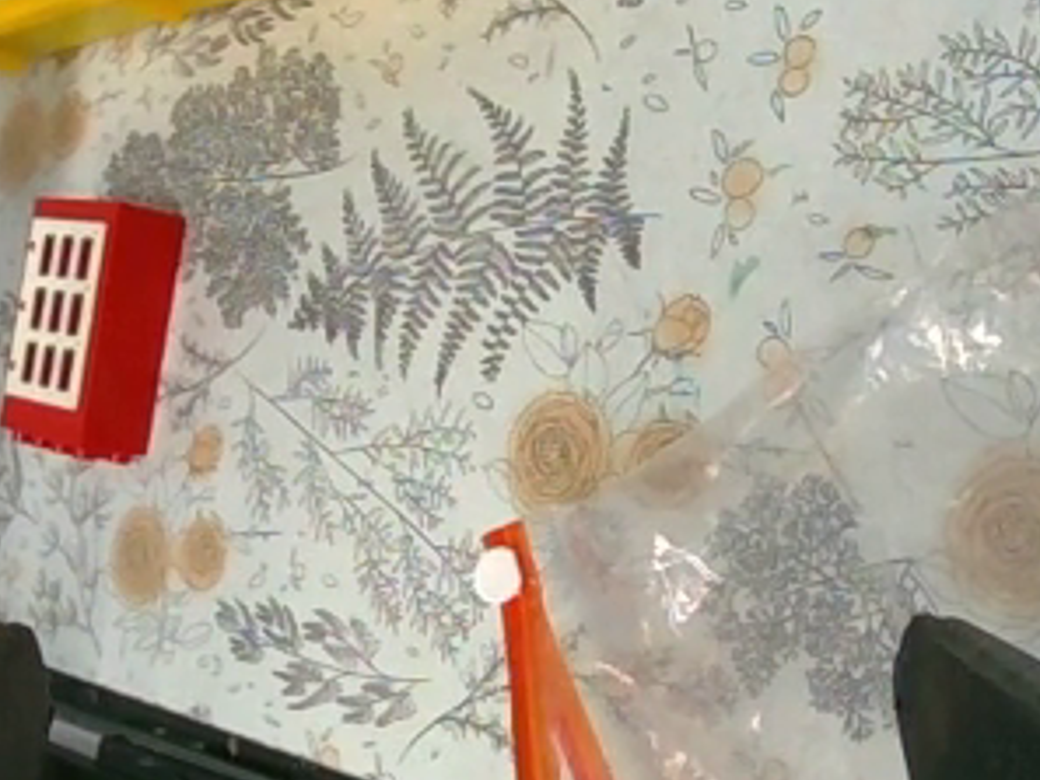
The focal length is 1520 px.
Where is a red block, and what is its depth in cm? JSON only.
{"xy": [106, 246], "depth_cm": 57.9}
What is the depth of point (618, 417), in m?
0.44
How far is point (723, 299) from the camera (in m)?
0.42
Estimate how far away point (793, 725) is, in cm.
39.5
